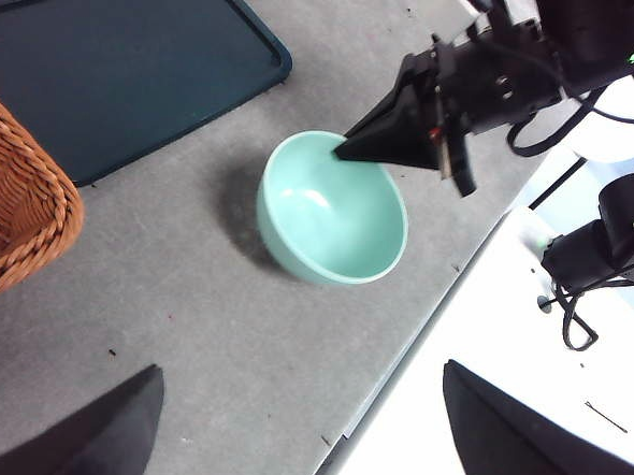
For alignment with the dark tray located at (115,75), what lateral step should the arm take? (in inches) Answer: 6.0 in left to line up with the dark tray located at (115,75).
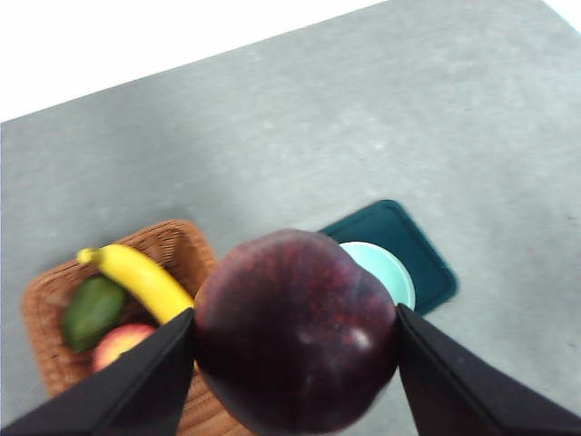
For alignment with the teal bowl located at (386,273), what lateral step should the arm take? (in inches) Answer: 4.3 in right to line up with the teal bowl located at (386,273).
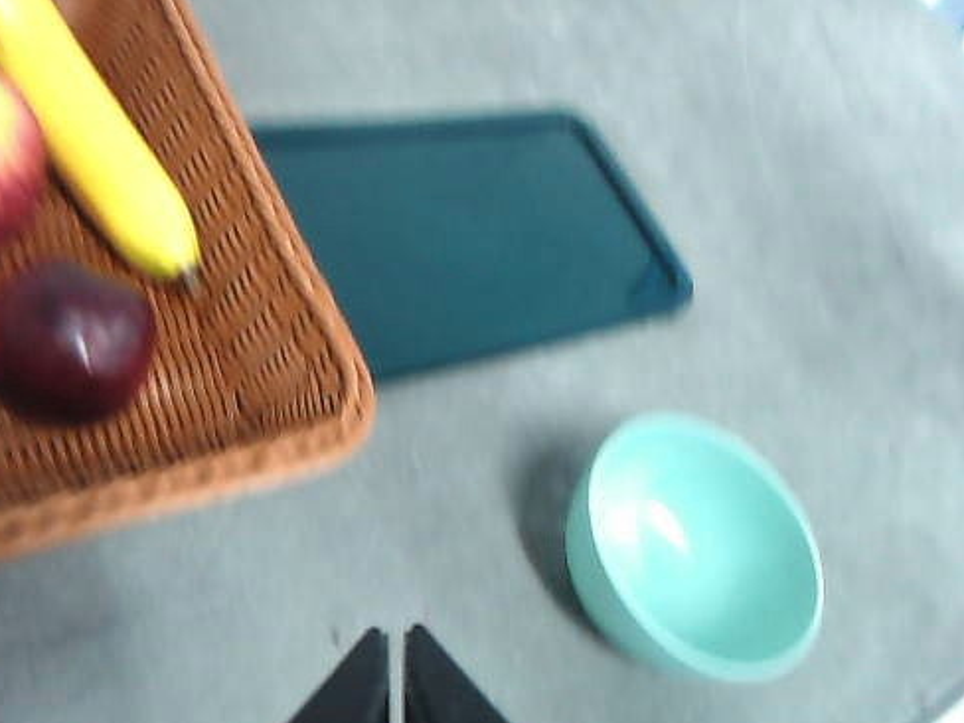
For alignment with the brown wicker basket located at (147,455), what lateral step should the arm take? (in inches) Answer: 4.1 in left to line up with the brown wicker basket located at (147,455).
